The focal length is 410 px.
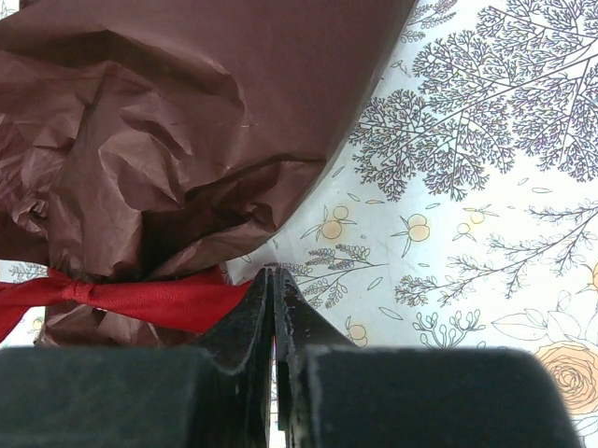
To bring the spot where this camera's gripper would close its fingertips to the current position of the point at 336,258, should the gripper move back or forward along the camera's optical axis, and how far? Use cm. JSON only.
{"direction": "forward", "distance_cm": 8.3}

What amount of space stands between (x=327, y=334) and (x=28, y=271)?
0.894 ft

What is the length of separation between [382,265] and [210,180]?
0.360ft

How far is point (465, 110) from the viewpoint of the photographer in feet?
0.713

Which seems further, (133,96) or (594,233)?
(594,233)

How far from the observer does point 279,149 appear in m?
0.169

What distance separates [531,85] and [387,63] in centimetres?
7.3

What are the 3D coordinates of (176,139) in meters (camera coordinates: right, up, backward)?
(-0.052, 0.036, -0.168)

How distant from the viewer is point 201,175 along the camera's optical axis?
16.9 cm

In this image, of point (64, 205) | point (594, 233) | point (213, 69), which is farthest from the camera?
point (594, 233)

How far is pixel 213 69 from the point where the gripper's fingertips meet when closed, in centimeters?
8.6

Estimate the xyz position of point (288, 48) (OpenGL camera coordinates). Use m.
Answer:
(-0.005, 0.071, -0.164)

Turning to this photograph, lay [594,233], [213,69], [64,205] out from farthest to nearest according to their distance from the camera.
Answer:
[594,233] > [64,205] > [213,69]

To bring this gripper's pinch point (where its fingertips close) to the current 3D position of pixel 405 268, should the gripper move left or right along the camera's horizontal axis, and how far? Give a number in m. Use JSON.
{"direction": "right", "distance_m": 0.068}

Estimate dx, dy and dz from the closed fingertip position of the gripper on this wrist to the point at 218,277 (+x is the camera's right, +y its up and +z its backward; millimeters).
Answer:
(-32, -7, -52)

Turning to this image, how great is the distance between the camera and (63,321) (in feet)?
0.632

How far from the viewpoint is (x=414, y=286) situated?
0.224 m

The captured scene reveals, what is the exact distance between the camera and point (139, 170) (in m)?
0.170

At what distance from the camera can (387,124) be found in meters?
0.225

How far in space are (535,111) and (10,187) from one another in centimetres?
26.1

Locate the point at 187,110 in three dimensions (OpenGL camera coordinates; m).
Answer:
(-0.047, 0.048, -0.167)

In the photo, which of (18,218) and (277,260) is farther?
(277,260)

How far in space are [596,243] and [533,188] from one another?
0.040 meters

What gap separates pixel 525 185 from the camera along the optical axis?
8.35 inches

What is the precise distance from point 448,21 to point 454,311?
15.4 cm

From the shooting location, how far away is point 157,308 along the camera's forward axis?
0.555 feet
